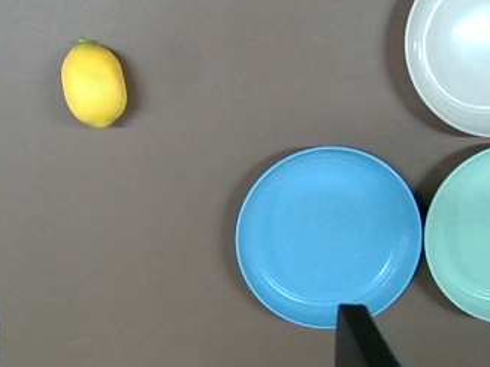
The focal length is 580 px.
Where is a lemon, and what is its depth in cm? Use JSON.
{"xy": [94, 84], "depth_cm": 56.5}
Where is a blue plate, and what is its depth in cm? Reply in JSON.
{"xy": [329, 220], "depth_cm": 63.1}
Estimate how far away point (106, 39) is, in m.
0.619
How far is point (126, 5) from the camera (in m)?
0.616
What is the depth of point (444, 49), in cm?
61.1
